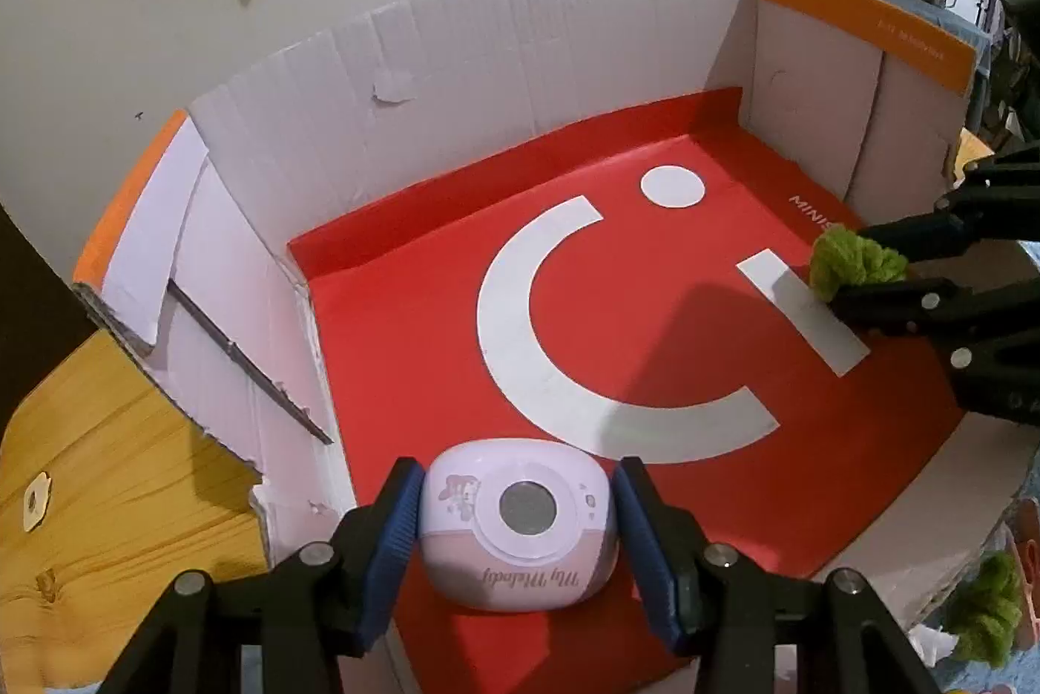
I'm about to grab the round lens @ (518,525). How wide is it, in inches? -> 0.5 inches
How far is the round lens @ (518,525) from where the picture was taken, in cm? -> 10.0 centimeters
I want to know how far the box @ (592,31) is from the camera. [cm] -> 16.4 centimeters
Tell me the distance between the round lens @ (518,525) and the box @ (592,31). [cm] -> 19.6 centimeters
